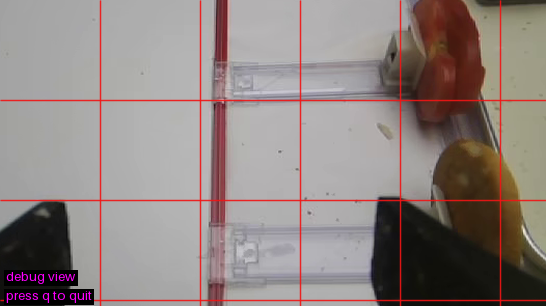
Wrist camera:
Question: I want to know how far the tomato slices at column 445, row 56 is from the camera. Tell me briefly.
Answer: Close to 13.3 inches.

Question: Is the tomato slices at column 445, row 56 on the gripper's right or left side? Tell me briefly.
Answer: My answer: right.

